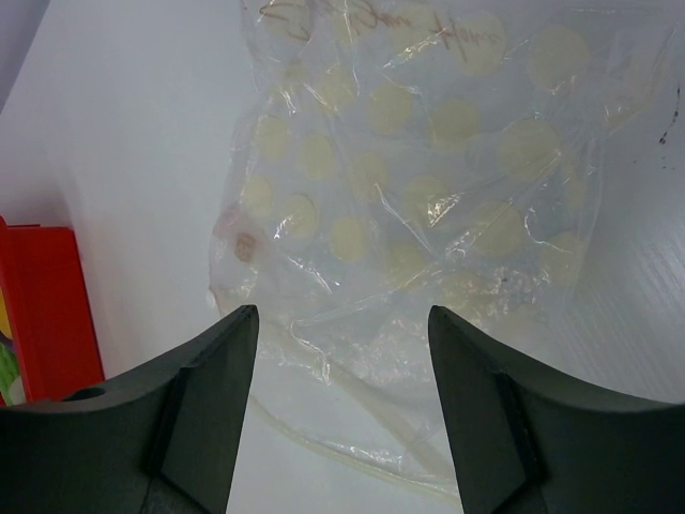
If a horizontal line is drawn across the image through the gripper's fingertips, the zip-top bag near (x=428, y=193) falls above it.
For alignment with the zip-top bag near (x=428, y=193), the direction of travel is right.
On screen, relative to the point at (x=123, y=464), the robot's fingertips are higher.
